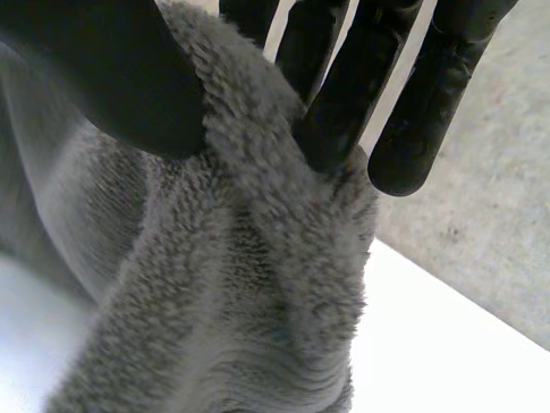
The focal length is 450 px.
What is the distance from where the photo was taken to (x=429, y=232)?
702 millimetres

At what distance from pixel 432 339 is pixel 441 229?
0.18 meters

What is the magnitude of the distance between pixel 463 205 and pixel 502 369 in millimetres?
226

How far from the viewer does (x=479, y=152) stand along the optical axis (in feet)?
2.13

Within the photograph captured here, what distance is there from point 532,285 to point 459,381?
209 mm

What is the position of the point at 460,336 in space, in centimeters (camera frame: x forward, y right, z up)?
(60.4, 24.5, -17.1)

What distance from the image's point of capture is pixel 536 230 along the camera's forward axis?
632 mm

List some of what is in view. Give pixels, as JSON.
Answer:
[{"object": "towel", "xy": [231, 289]}]

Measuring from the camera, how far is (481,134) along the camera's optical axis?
2.112ft

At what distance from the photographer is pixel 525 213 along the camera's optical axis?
63.5 centimetres

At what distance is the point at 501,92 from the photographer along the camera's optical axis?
62.2 cm

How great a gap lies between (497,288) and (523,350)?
87 mm

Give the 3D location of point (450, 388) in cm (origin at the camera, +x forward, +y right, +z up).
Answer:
(52.1, 19.9, -20.6)

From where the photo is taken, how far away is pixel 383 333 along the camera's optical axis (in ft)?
1.83

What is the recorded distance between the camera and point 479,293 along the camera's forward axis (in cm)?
68.2
